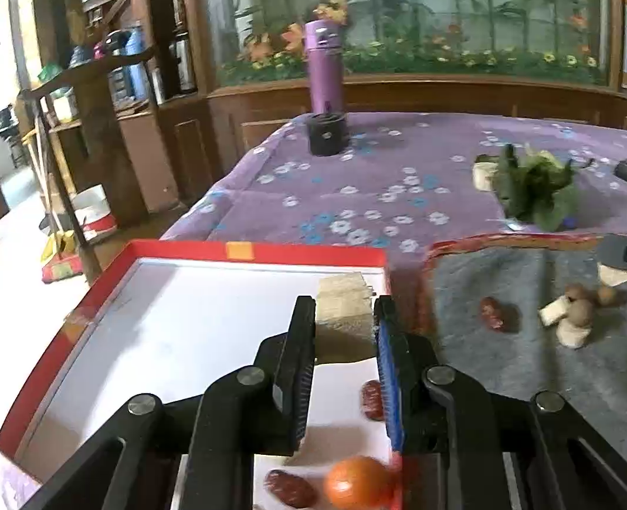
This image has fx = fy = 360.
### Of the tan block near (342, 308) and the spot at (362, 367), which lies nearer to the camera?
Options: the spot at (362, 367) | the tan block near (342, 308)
the tan block near (342, 308)

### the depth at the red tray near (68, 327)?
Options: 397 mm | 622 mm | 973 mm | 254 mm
254 mm

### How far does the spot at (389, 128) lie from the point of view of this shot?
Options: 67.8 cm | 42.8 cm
67.8 cm

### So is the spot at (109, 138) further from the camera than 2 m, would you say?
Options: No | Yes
No

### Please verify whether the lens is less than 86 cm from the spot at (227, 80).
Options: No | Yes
No

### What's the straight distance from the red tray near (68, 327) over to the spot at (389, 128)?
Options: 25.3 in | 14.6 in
25.3 in

